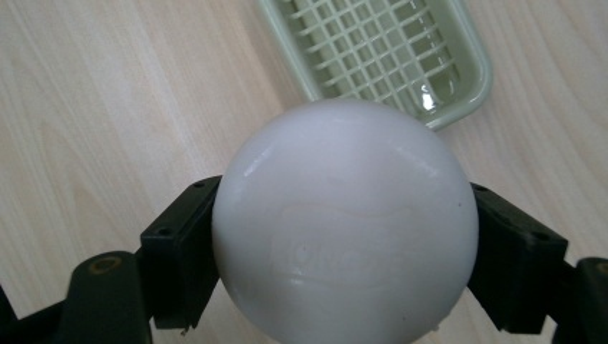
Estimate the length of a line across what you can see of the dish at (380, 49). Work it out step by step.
Actual span ≈ 9.2 cm
Opposite edges: (291, 65), (489, 65)
Span in pixels = 489 - 291 = 198 px
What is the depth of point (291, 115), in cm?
7.2
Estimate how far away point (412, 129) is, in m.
0.07
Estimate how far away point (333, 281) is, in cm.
6.9
